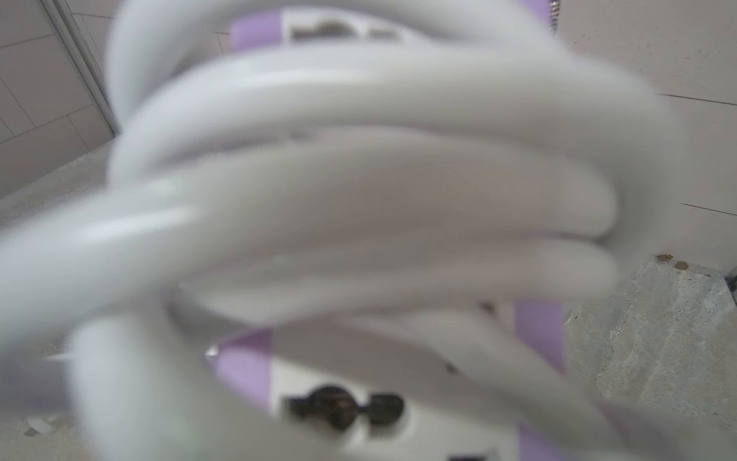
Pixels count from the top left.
Prompt: Which is the more distant of the spot at pixel [24, 148] and the spot at pixel [662, 49]?
Response: the spot at pixel [24, 148]

Prompt: Need the farther of the spot at pixel [688, 125] and the spot at pixel [13, 178] from the camera.
Response: the spot at pixel [13, 178]

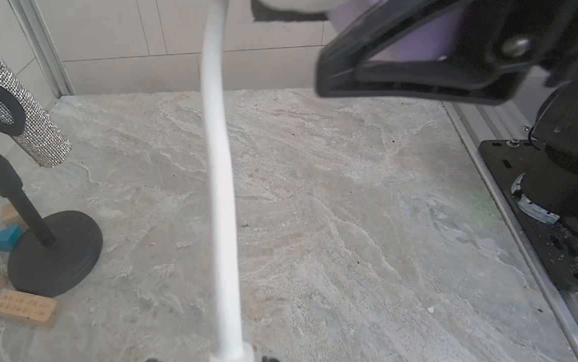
Prompt: Which is the more distant of the spot at pixel [183, 192] and the spot at pixel [134, 3]?
Response: the spot at pixel [134, 3]

Prompt: Need the farther of the spot at pixel [340, 152] and the spot at pixel [286, 273] from the camera.
Response: the spot at pixel [340, 152]

